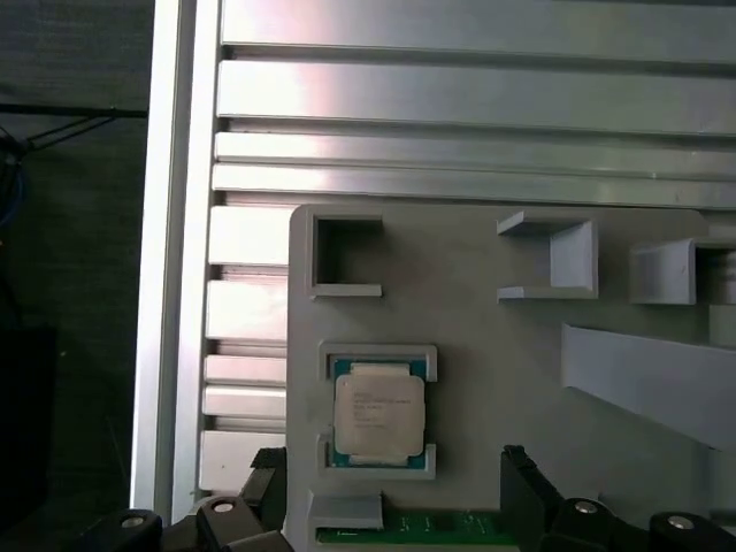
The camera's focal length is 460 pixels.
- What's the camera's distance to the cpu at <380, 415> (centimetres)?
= 22.0
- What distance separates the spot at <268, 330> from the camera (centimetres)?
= 24.3
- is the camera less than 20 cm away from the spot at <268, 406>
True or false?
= false
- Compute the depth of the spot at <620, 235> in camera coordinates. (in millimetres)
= 236
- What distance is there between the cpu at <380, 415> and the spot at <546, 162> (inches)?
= 6.3
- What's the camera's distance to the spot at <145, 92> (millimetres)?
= 1124
